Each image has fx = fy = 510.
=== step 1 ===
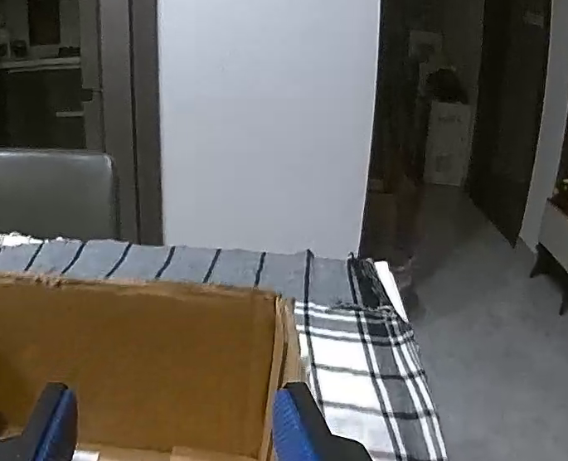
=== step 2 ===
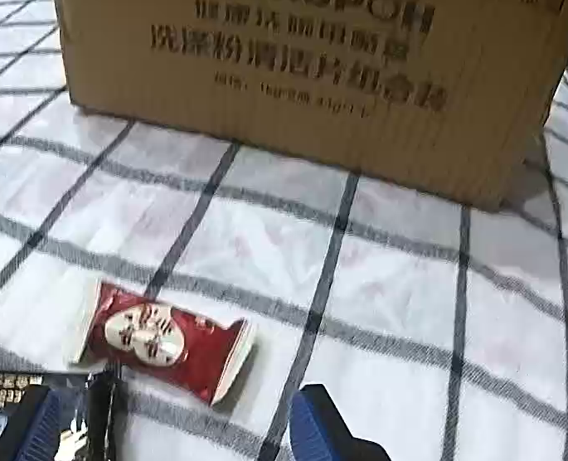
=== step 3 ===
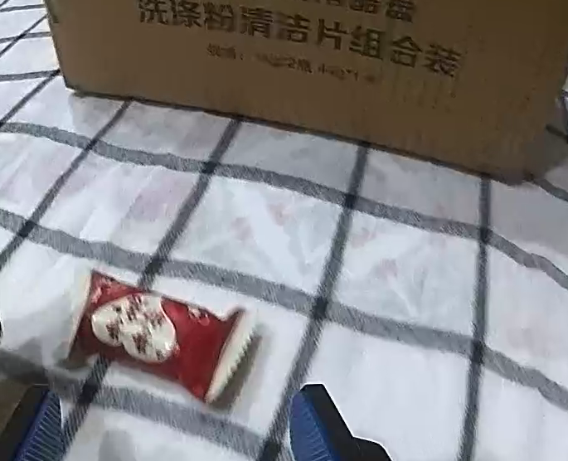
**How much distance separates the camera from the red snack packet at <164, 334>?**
Close to 0.5 ft.

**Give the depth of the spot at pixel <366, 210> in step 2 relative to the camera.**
Approximately 0.8 ft.

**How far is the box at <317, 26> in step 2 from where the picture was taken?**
0.7 ft, roughly.

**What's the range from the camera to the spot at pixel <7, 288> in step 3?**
Estimated at 0.6 ft.

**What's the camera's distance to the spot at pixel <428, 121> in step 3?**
0.7 ft or so.

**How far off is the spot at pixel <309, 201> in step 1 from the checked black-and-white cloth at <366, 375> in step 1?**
approx 3.4 ft

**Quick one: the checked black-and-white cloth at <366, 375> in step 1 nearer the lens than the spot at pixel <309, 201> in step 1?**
Yes.

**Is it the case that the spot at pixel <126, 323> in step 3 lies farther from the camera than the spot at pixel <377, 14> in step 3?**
No.

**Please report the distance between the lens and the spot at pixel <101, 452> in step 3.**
Roughly 0.5 ft.

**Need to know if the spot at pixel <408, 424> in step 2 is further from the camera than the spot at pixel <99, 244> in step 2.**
No.

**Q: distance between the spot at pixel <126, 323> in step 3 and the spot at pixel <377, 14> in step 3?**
0.5 ft or so.

